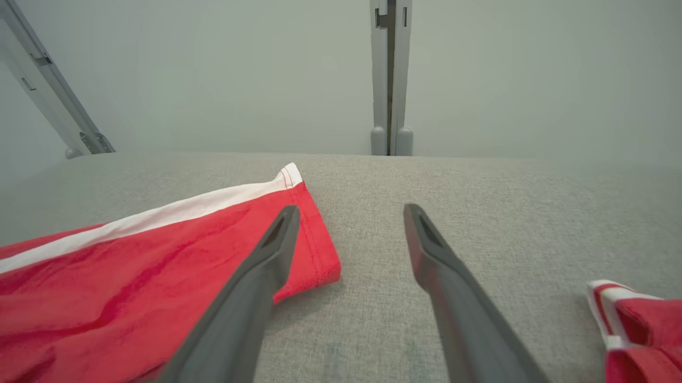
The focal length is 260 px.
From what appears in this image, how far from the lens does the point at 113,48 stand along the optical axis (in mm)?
696

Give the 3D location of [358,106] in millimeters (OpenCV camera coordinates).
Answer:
(47, -219, 672)

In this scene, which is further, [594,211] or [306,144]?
[306,144]

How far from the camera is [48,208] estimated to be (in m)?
0.326

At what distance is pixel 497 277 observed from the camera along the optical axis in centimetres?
19.3

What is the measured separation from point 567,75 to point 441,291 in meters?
0.692

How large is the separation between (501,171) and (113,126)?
3.783 ft

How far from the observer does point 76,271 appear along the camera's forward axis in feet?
0.681

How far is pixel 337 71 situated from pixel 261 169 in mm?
394

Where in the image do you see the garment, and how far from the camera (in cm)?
[134, 276], 19.6 cm

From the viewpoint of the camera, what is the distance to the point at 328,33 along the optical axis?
1.902ft

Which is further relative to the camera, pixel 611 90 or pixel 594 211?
pixel 611 90

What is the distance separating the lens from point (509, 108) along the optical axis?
0.596 metres

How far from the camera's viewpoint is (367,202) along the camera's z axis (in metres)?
0.271

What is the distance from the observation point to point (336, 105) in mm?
681

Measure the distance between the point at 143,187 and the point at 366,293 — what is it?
32.2cm

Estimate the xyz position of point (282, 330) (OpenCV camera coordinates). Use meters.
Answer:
(-0.039, 0.095, 0.178)
